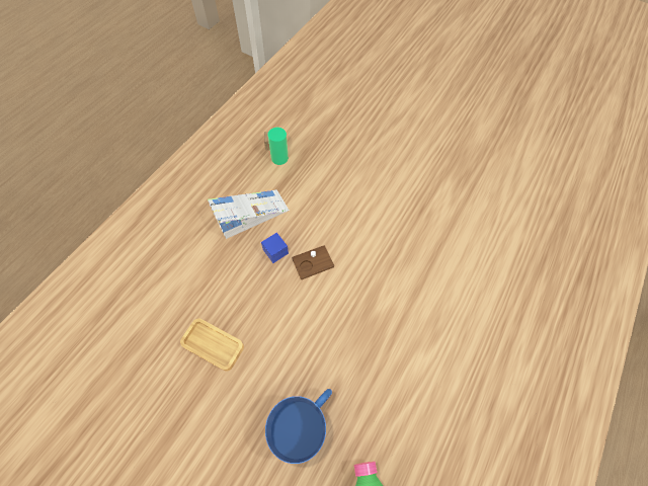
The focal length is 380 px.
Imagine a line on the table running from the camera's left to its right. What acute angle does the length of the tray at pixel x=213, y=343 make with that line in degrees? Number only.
27
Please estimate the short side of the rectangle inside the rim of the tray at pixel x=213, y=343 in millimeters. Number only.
40
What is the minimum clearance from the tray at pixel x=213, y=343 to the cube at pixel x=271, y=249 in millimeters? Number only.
144
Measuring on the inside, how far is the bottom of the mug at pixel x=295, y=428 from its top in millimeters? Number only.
63
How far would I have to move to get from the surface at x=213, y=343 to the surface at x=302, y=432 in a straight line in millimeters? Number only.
196
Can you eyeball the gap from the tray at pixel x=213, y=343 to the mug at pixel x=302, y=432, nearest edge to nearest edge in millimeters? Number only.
98
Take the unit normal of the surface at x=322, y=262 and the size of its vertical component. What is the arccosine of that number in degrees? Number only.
1
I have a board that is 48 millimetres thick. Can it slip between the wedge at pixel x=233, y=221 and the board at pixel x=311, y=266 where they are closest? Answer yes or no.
Yes
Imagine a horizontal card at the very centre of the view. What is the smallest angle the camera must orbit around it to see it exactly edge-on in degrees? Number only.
63
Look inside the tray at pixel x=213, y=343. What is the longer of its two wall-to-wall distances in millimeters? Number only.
82
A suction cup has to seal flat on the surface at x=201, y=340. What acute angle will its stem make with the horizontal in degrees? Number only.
90
